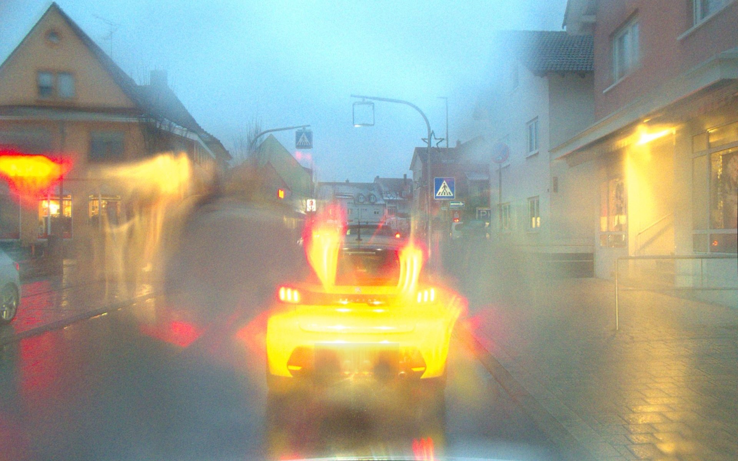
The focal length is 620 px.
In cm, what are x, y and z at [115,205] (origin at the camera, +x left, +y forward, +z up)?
(1409, 3367, 110)

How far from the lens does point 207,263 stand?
26423mm

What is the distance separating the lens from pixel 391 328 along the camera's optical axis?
533 centimetres

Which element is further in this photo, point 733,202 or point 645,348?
point 733,202

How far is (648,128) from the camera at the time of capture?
11.7m

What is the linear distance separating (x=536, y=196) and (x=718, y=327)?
14.9 metres

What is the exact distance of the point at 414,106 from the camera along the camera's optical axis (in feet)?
72.7

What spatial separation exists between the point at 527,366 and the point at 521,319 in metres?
3.34

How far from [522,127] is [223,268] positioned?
42.1ft

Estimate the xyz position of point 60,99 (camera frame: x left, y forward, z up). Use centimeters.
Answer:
(1705, 3360, 657)

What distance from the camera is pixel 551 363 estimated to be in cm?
691

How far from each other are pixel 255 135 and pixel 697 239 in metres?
21.0

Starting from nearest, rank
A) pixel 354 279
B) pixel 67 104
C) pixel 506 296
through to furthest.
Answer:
pixel 354 279 → pixel 506 296 → pixel 67 104

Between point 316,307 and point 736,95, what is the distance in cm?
702

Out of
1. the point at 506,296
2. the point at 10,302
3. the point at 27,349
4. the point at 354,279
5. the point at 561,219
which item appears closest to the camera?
the point at 354,279

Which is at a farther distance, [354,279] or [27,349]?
[27,349]

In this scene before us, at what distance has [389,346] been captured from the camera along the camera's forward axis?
526 centimetres

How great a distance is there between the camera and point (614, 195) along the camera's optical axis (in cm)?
1660

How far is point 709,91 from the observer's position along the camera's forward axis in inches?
371

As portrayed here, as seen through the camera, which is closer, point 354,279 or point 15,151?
point 354,279

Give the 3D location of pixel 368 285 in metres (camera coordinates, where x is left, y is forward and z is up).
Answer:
(0.05, 5.33, -0.48)

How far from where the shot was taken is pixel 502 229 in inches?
1104

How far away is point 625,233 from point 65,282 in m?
14.6
